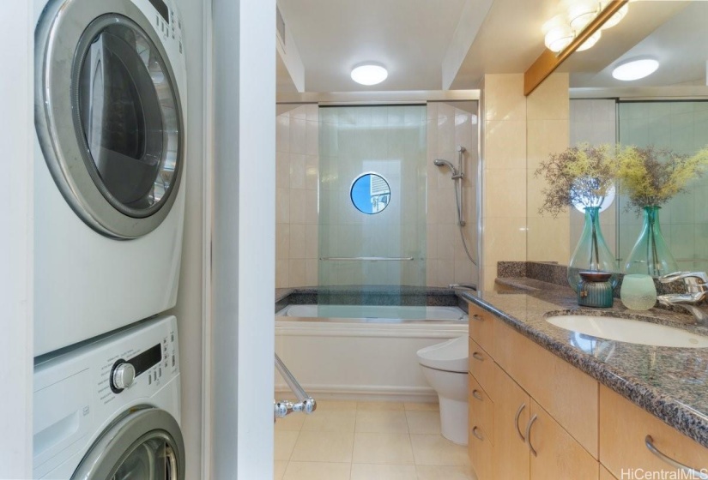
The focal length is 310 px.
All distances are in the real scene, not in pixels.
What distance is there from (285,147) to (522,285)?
7.81ft

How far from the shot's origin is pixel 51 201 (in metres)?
0.43

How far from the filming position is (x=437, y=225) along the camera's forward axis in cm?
318

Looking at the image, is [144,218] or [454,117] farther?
[454,117]

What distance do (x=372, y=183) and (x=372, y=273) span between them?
87 cm

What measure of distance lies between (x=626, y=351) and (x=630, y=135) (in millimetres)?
1136

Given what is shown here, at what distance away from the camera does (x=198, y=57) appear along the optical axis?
777 millimetres

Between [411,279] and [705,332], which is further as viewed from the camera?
[411,279]

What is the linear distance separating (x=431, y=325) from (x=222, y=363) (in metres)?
1.85

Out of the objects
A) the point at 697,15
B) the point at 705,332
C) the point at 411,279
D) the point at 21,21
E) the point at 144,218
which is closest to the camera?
the point at 21,21

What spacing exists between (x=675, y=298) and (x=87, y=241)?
146cm

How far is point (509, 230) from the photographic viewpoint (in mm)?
2314

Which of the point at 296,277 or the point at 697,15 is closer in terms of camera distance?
the point at 697,15

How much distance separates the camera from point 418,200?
3.11 meters

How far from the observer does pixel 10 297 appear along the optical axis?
309 mm

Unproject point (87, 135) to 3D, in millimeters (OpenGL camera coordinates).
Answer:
(-421, 165, -498)

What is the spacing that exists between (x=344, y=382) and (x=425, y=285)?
4.18 feet

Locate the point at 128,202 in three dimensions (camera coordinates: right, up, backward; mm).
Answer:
(-416, 69, -580)

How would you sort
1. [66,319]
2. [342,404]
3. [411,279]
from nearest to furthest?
1. [66,319]
2. [342,404]
3. [411,279]

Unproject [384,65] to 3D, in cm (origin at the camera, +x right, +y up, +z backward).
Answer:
(26, 153, -275)

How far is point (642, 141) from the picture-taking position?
51.6 inches

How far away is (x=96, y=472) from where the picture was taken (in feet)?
1.59

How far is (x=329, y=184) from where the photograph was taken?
3.07 m
